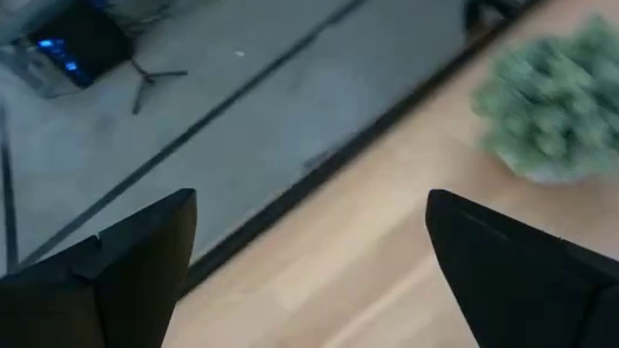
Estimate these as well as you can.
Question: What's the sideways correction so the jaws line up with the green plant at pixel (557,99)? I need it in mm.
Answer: right by 231 millimetres

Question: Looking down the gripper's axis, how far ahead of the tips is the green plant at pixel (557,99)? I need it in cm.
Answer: approx. 21.0 centimetres

